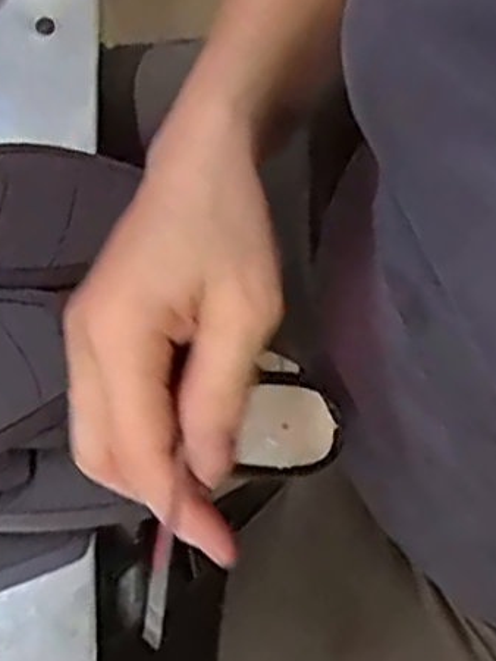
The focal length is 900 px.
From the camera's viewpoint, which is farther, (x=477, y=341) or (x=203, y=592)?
(x=203, y=592)

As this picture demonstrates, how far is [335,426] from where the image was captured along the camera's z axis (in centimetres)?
40.4

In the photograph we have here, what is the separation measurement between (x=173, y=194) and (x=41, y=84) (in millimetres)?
183

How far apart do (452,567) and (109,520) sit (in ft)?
0.55

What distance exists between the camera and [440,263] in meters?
0.29

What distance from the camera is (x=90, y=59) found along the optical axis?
0.47 m

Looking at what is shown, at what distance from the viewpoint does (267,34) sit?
348 millimetres

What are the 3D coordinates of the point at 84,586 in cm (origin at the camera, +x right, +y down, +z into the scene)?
(-6.7, 10.3, 37.7)

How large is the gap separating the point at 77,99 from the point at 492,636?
1.094 ft

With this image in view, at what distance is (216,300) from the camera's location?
0.969 feet

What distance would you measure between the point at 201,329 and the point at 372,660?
228 millimetres

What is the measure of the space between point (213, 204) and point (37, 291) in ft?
0.40

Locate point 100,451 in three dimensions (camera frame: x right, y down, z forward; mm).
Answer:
(-51, 41, 310)

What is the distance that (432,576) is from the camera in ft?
1.50

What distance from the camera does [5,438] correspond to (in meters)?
0.36

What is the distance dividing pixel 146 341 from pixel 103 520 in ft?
0.39

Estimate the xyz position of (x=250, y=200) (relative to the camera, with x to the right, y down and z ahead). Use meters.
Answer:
(0.001, -0.044, 0.302)

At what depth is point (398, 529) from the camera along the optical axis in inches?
18.25

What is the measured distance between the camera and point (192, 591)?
56.6 cm
